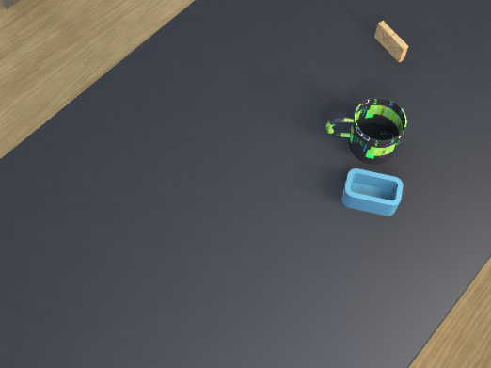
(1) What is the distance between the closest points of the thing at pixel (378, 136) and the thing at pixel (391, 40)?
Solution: ~0.135 meters
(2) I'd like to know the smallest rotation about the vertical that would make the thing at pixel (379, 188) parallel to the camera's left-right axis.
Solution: ~14°
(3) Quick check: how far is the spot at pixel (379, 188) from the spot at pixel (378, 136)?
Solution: ~0.100 meters
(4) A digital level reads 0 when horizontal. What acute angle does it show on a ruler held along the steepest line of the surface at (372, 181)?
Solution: ~88°
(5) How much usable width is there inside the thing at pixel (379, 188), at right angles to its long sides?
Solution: ~0.034 meters
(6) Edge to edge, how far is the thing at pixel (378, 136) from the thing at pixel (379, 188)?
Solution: ~0.035 meters
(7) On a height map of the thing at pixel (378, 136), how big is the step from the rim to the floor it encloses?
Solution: ~0.072 meters
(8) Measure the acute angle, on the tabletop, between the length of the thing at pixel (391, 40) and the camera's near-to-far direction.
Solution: ~33°
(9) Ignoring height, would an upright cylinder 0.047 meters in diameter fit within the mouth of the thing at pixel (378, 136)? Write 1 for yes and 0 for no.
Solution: 1
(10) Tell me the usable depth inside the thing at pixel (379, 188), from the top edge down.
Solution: ~0.032 meters
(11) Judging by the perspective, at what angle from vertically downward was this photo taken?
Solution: ~26°
